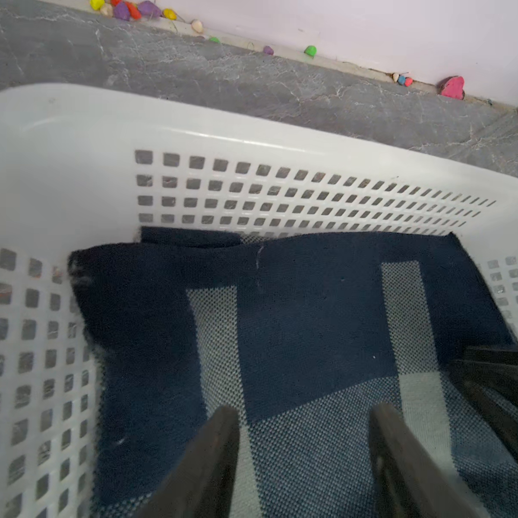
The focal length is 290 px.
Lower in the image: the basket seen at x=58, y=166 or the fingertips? The fingertips.
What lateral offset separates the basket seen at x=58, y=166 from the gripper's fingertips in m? Left: 0.09 m.
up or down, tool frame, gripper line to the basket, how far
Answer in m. Up: 0.07 m.
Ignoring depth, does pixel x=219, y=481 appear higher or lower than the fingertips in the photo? Lower.
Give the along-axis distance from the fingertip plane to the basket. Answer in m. Around 0.05 m.
